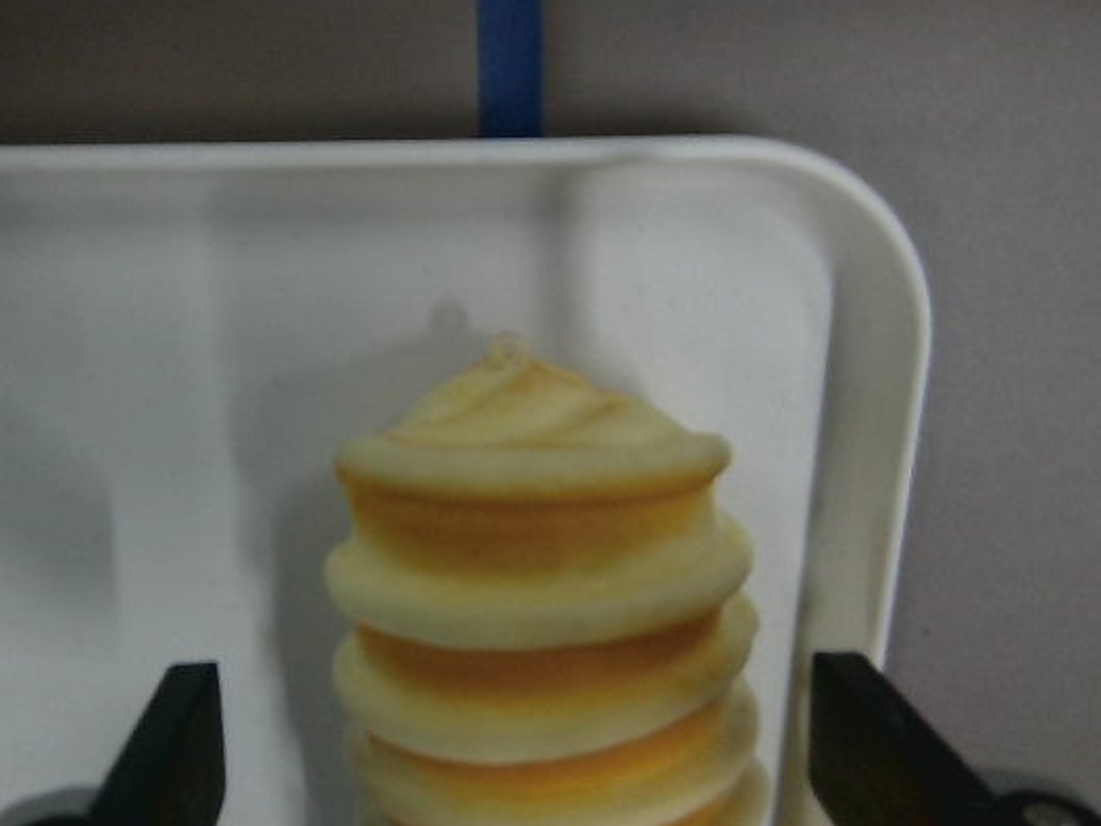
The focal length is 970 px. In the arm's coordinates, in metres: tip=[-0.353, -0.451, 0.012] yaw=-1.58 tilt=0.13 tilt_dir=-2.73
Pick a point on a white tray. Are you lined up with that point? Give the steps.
White tray: at (17, 353)
Spot straight below the gripper: (509, 678)
Gap right in the picture ≈ -0.078 m
Gap up in the picture ≈ 0.055 m
Picture right, in the arm's axes = (cos(yaw), sin(yaw)) = (cos(-1.58), sin(-1.58)) = (-0.009, -1.000)
Picture up, in the arm's axes = (-sin(yaw), cos(yaw)) = (1.000, -0.009)
Move = gap right × picture right + gap up × picture up = -0.078 × (-0.009, -1.000) + 0.055 × (1.000, -0.009) = (0.056, 0.078) m
Goal = tip + move = (-0.353, -0.451) + (0.056, 0.078) = (-0.297, -0.373) m
Distance to move = √(0.056² + 0.078²) = 0.096 m
Lined up (within 0.02 m)? 0.096 ≥ 0.02, so no
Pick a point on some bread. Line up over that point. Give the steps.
Bread: at (530, 622)
Spot straight below the gripper: (509, 678)
Gap right in the picture ≈ -0.001 m
Gap up in the picture ≈ 0.026 m
Picture right, in the arm's axes = (cos(yaw), sin(yaw)) = (cos(-1.58), sin(-1.58)) = (-0.009, -1.000)
Picture up, in the arm's axes = (-sin(yaw), cos(yaw)) = (1.000, -0.009)
Move = gap right × picture right + gap up × picture up = -0.001 × (-0.009, -1.000) + 0.026 × (1.000, -0.009) = (0.026, 0.001) m
Goal = tip + move = (-0.353, -0.451) + (0.026, 0.001) = (-0.327, -0.450) m
Distance to move = √(0.026² + 0.001²) = 0.026 m
Lined up to begin with (within 0.02 m)? 0.026 ≥ 0.02, so no
